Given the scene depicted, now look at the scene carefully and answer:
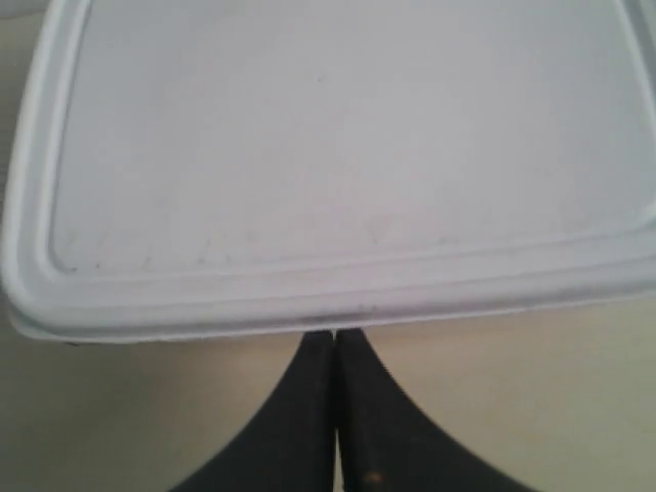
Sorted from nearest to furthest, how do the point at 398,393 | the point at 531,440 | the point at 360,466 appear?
the point at 360,466 < the point at 398,393 < the point at 531,440

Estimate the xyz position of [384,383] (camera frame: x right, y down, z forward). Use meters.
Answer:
(0.010, 0.028, 0.090)

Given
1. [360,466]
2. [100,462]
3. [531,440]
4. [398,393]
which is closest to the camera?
[360,466]

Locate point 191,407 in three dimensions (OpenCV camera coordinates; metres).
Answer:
(-0.047, 0.062, 0.175)

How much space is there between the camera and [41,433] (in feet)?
0.60

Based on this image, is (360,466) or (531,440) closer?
(360,466)

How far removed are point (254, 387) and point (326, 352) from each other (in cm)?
8.1

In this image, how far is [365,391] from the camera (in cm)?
8.7

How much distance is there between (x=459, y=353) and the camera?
0.536ft

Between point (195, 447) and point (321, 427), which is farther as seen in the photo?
point (195, 447)

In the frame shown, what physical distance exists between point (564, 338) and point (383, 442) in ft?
0.36

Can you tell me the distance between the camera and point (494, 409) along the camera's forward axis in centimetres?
15.6

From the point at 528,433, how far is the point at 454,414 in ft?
0.07

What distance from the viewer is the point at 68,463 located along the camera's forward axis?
7.01 inches

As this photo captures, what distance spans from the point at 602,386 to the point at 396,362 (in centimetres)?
6.1

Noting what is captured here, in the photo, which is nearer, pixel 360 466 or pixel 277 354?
pixel 360 466

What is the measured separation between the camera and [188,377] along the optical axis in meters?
0.18

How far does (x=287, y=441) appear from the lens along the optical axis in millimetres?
73

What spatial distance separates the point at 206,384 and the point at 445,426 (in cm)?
8.1

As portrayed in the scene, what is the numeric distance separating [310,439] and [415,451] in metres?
0.01

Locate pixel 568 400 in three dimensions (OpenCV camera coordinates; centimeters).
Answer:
(7.2, 5.2, 15.3)

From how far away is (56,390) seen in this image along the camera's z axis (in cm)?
18.9

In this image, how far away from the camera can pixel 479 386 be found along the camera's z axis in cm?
15.9
